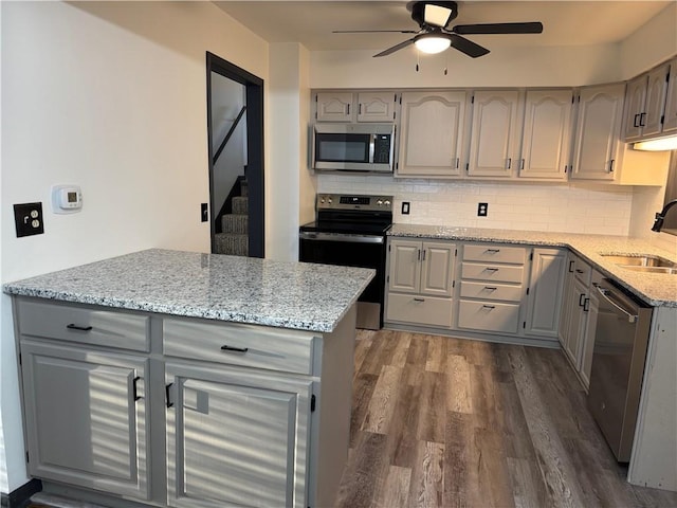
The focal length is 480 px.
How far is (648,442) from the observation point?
2131 millimetres

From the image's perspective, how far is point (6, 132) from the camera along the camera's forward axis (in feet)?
5.76

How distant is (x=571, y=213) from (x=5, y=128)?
4102mm

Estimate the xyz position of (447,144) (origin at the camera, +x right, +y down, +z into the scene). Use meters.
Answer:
(0.94, -0.94, 4.12)

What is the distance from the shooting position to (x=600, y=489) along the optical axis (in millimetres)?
2127

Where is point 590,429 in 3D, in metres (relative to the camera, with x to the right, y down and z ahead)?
(1.38, 0.96, 2.62)

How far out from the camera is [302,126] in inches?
162

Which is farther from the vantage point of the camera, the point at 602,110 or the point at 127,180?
the point at 602,110

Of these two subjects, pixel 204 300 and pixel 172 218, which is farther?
pixel 172 218

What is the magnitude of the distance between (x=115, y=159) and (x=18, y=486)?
146cm

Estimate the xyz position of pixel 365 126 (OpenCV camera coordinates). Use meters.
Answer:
(0.24, -1.12, 4.21)

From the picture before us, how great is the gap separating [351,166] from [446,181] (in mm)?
910

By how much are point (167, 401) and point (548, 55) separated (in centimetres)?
380

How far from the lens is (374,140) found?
13.8 ft

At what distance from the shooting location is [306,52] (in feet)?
13.6

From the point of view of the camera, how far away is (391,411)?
277cm

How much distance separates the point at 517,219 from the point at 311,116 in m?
2.09

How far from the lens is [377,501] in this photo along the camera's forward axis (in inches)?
79.7

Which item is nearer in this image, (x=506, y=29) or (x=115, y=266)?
(x=115, y=266)

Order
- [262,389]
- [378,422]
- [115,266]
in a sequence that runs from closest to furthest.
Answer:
[262,389] < [115,266] < [378,422]

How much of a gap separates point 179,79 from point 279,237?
173 centimetres

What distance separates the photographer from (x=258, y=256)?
4.03 m

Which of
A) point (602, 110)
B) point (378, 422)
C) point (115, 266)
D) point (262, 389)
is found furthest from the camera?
point (602, 110)
